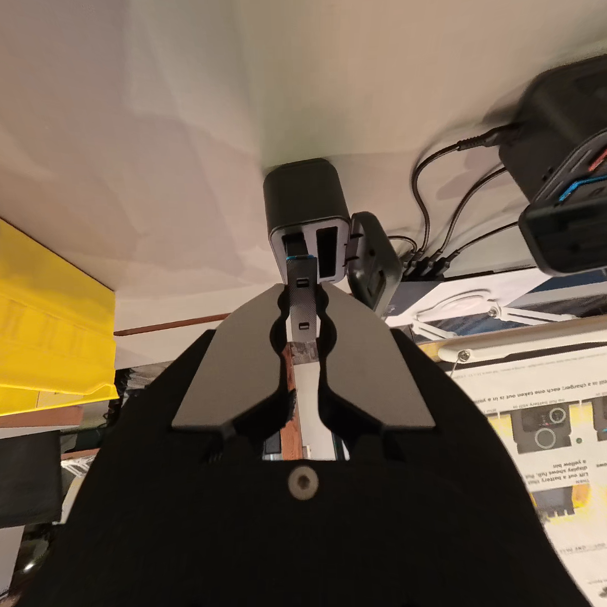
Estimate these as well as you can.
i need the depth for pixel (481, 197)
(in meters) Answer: I'd estimate 0.208 m.
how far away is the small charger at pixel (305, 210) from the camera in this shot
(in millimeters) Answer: Looks like 140 mm.
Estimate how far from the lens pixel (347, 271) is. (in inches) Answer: It's roughly 6.7 in from the lens.
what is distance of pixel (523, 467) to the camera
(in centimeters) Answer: Approximately 28.0 cm.
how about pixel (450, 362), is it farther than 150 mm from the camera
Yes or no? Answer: yes
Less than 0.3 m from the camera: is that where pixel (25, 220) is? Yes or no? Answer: yes
